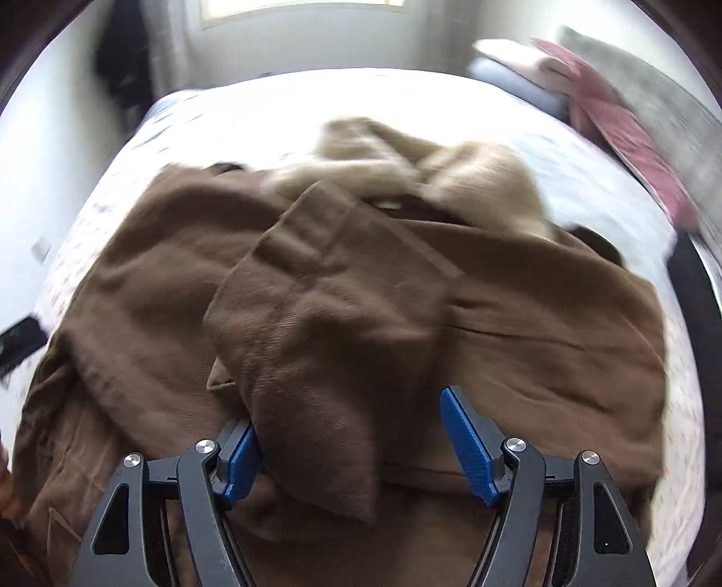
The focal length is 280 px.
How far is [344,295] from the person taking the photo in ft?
0.369

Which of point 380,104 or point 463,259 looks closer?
point 463,259

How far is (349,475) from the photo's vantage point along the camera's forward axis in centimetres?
9.4

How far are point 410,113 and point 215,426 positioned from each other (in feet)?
1.874

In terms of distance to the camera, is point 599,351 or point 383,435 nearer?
point 383,435

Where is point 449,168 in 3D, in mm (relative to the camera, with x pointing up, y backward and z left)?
(124, -201, -73)

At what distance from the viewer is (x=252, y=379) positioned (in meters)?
0.094

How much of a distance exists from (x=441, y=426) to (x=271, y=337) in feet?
0.324

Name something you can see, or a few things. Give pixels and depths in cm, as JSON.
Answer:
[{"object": "folded-in sleeve", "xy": [325, 343], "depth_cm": 10.3}]

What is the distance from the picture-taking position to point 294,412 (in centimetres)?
9.4

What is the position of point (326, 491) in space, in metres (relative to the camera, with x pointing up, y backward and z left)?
(-0.069, -0.094, 0.014)

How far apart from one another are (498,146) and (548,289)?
13.5 centimetres

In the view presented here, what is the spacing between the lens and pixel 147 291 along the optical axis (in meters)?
0.145

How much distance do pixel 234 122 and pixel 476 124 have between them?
1.567 feet

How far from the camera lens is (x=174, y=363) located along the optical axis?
0.425 ft

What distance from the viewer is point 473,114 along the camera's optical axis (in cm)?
48.9

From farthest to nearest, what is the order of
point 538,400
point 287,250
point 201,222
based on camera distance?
point 201,222
point 538,400
point 287,250

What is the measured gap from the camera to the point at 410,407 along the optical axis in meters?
0.139
